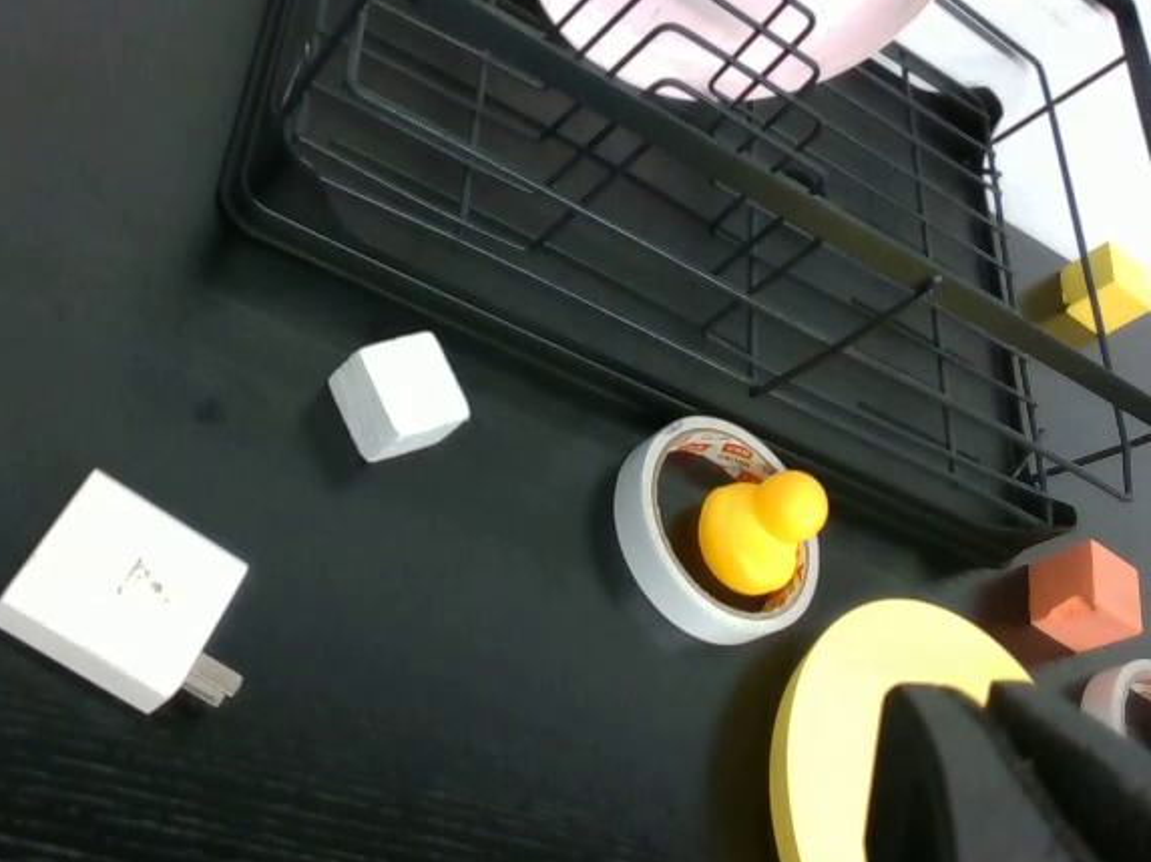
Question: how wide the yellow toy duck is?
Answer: I'd say 4.9 centimeters.

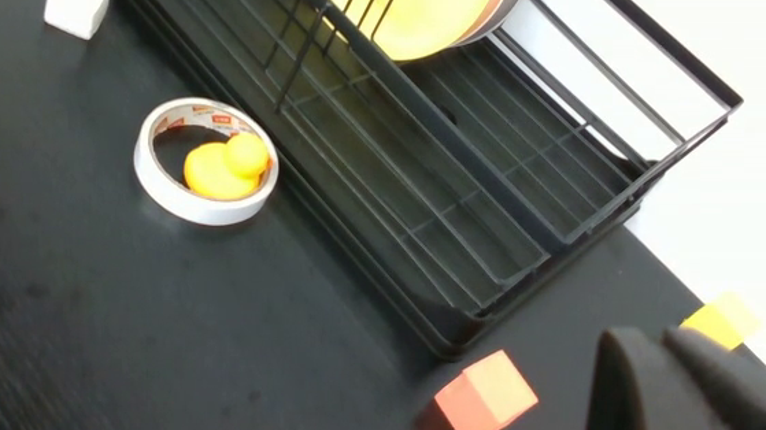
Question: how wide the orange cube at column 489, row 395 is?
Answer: I'd say 5.3 centimeters.

